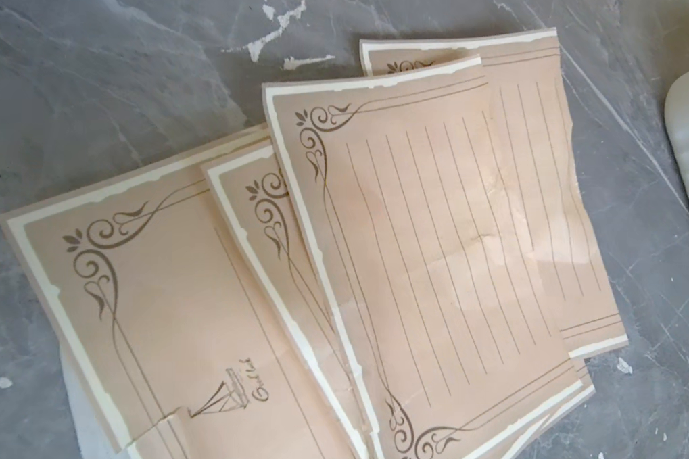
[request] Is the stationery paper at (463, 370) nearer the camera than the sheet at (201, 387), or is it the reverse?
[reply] the sheet
